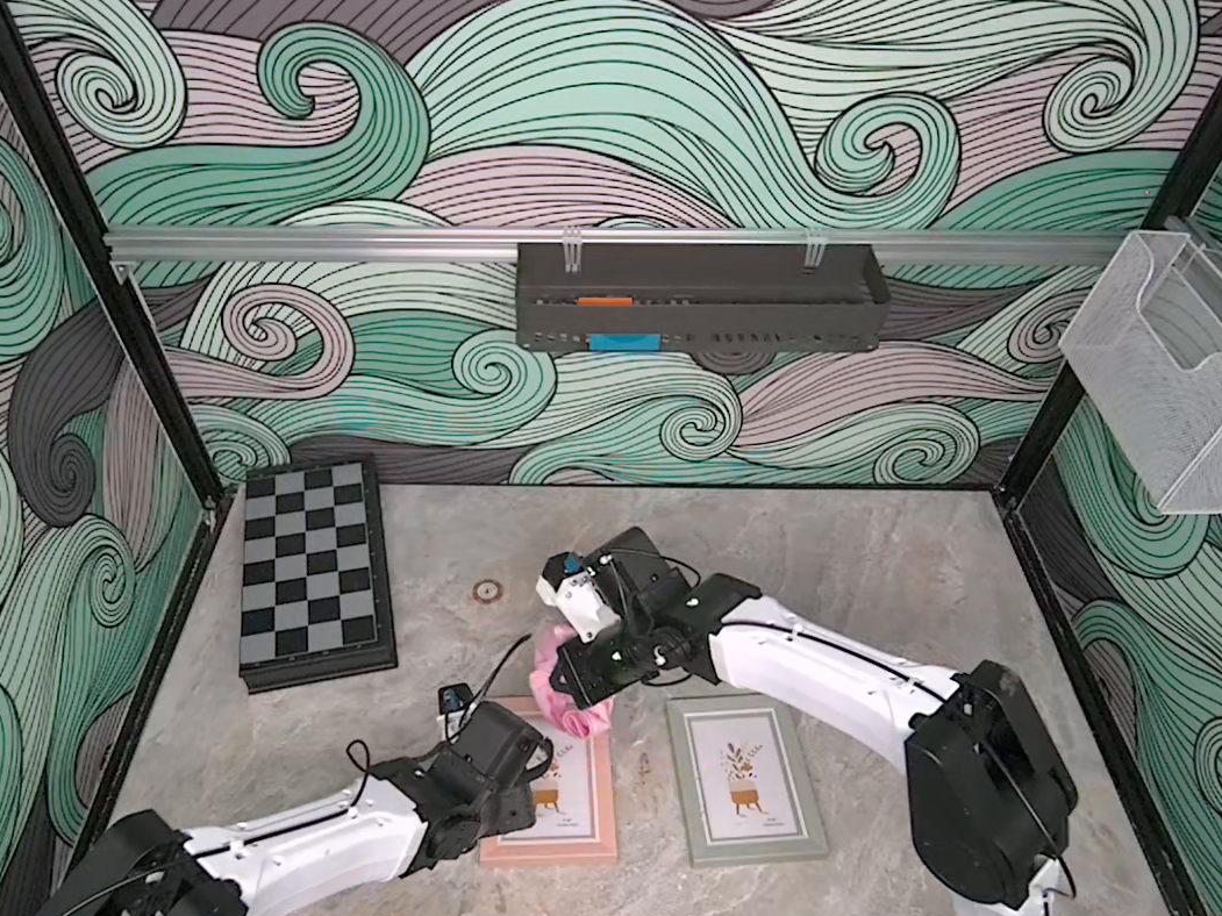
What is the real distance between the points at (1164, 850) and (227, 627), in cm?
113.6
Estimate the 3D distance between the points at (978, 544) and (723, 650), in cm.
71.4
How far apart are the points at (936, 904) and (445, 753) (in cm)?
53.6
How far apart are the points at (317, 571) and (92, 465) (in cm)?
28.3
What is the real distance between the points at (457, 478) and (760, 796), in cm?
62.6
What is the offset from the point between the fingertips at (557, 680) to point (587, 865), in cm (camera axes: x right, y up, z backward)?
3.2, -19.0, 2.0
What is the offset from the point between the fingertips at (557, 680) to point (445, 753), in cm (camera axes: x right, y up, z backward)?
-8.9, -3.3, 19.8
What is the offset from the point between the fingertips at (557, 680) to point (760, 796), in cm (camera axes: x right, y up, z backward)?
22.1, -12.9, -1.7
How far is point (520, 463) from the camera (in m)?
1.25
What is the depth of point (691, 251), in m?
0.96
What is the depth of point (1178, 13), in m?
0.80
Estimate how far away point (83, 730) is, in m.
0.97
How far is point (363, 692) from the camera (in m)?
1.02
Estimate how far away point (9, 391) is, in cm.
84.0
